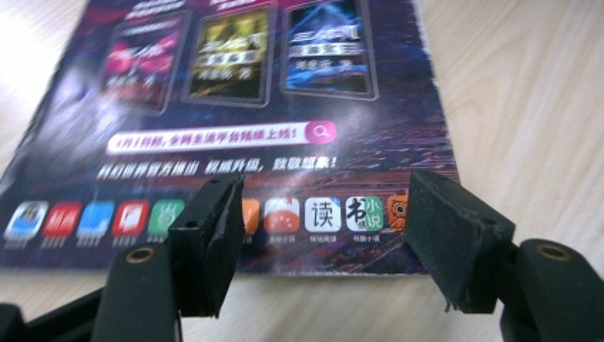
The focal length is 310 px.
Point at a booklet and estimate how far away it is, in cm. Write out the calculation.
Pixel: (285, 107)
Edges: (24, 138), (448, 138)
Span in pixels = 448 − 24 = 424 px
Physical span ≈ 19.4 cm
Distance = focal length × physical span ÷ span in pixels = 310 × 19.4 ÷ 424 = 14.2 cm
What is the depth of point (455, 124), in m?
0.129
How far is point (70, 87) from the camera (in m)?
0.159
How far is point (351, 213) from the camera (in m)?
0.111
